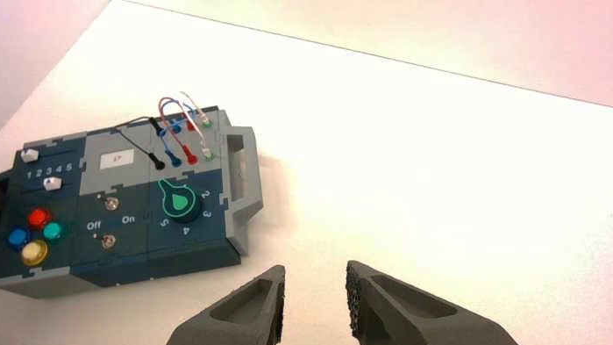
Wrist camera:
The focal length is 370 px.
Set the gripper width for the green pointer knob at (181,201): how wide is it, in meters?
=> 0.050
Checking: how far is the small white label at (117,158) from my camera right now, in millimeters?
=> 516
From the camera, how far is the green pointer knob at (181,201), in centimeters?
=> 45.1
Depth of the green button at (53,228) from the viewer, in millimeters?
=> 470
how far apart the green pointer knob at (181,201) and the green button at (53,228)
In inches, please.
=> 6.9
